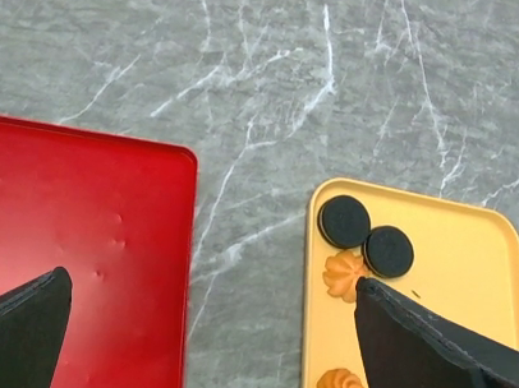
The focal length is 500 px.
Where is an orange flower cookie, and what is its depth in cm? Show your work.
Location: (344, 267)
Edges: (332, 296), (354, 254)
Apparent size = sqrt((354 - 332)^2 + (296 - 254)^2) = 47 px
Real size ≈ 4.1 cm
Distance = focal length * real size / apparent size = 500 * 4.1 / 47 = 43.6 cm
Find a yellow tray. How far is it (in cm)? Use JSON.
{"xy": [467, 277], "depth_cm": 45.4}
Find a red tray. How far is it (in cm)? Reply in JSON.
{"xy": [7, 201], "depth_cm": 35.5}
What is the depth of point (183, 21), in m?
0.44
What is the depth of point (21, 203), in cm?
35.7
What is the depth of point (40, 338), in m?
0.13
